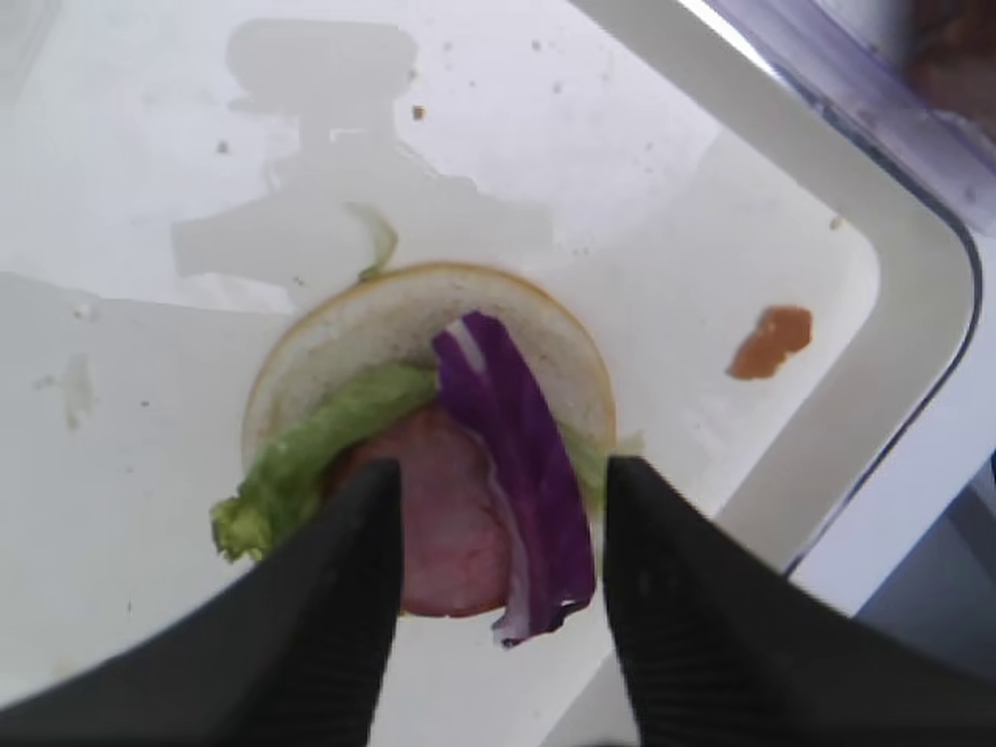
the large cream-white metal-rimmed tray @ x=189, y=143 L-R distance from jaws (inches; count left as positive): +2.6
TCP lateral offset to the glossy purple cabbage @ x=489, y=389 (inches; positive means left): +0.1
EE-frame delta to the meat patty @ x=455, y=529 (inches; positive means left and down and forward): (+0.4, +1.2, +1.6)
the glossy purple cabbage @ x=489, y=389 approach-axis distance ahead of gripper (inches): 1.6
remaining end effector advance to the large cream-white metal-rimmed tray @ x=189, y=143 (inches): 2.6
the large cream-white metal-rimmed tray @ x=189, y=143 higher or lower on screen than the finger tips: higher
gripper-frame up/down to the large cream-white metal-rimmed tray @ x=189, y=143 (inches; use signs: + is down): -1.9
